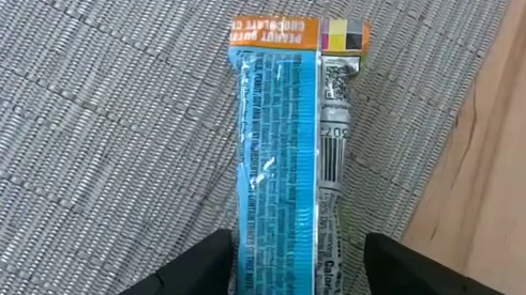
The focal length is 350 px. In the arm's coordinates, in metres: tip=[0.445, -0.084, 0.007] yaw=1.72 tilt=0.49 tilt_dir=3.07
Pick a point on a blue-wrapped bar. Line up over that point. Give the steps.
Blue-wrapped bar: at (275, 208)
Going straight down, the gripper lands at: (304, 250)
Offset right in the image ≈ -0.010 m
Offset up in the image ≈ 0.013 m
Image right, in the arm's axes = (cos(yaw), sin(yaw)) = (cos(1.72), sin(1.72)) = (-0.149, 0.989)
Image up, in the arm's axes = (-sin(yaw), cos(yaw)) = (-0.989, -0.149)
Move = offset right * image right + offset up * image up = -0.010 * (-0.149, 0.989) + 0.013 * (-0.989, -0.149) = (-0.011, -0.012) m
New position = tip + move = (0.445, -0.084) + (-0.011, -0.012) = (0.434, -0.096) m
Distance to move = sqrt((-0.011)^2 + (-0.012)^2) = 0.016 m
Lined up before moving (within 0.02 m)? 0.016 < 0.02, so yes
